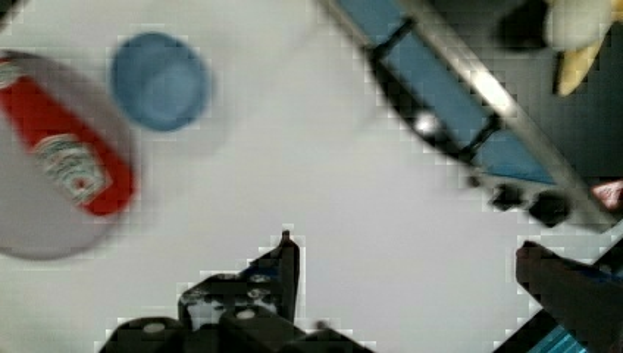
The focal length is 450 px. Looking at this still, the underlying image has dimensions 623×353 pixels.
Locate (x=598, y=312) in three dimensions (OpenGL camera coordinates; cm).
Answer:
(7.6, -3.8, -12.3)

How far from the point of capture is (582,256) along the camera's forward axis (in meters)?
0.517

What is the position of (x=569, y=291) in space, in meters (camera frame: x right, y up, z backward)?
(0.075, -0.036, -0.136)

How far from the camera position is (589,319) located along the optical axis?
126mm

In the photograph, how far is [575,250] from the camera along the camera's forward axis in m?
0.516

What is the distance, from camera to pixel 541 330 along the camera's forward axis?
510 millimetres

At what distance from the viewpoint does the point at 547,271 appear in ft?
0.490

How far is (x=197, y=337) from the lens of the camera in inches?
3.93

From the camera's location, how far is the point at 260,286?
0.118m

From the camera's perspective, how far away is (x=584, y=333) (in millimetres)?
129

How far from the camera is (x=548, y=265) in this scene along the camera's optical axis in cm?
15.0
